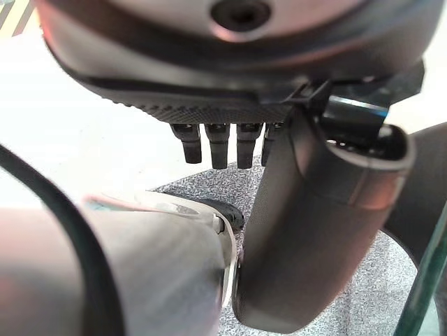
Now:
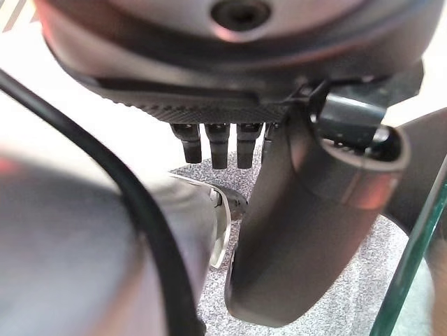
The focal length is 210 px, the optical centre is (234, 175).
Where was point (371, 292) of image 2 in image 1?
[371, 303]
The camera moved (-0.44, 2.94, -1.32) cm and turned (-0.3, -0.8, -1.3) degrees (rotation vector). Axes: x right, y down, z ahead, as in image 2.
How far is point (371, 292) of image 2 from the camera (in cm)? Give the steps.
Match in image 1: (371, 303)
Lens distortion: small
With the camera's turn undone = (371, 303) rotated by (0.3, 0.8, 1.3) degrees = (372, 306)
Shift in y = 306 - 292 = 14 px
Pixels from centre = 306 - 175 = 131 px
Depth = (focal length * move down - pixels from centre * move ahead) / shift = (210 * 2.94 - 131 * (-1.32)) / 14 = (617.4 - (-172.92)) / 14 = 790.32 / 14 = 56.5 cm
